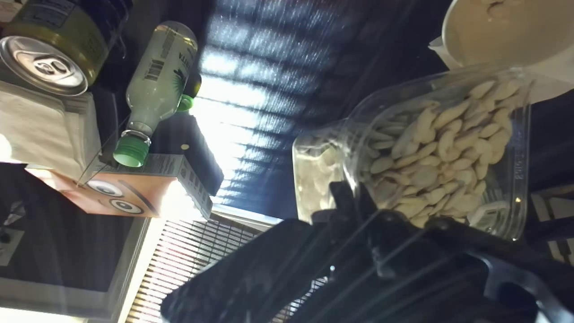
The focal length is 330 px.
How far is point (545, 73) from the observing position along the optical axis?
36.2cm

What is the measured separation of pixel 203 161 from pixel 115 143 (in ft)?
0.511

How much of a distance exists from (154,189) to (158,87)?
13.97 inches

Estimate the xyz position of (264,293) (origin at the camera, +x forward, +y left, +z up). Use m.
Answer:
(0.102, 0.008, -0.040)

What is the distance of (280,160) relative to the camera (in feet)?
1.947

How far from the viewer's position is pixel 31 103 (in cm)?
36.7

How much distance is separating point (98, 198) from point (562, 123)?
2.680 ft

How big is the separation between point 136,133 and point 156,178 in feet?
1.011

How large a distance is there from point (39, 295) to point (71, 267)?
0.113m

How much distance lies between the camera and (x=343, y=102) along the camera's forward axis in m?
0.447

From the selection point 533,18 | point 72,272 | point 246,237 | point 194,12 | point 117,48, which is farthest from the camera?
point 246,237

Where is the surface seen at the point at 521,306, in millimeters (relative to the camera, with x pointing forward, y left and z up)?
(99, -70, -43)

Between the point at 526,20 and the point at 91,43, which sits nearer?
the point at 91,43

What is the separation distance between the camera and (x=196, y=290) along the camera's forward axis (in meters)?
0.089

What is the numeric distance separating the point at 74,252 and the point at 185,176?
794 mm

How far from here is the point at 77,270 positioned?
3.675 feet

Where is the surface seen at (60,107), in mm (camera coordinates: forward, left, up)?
(379, 263, 64)

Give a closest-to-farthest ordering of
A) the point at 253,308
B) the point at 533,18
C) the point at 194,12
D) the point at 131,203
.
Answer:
the point at 253,308 → the point at 533,18 → the point at 194,12 → the point at 131,203

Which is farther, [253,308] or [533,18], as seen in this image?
[533,18]

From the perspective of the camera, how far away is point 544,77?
0.372 m

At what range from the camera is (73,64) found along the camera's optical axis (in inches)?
9.16

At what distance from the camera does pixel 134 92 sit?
1.042ft
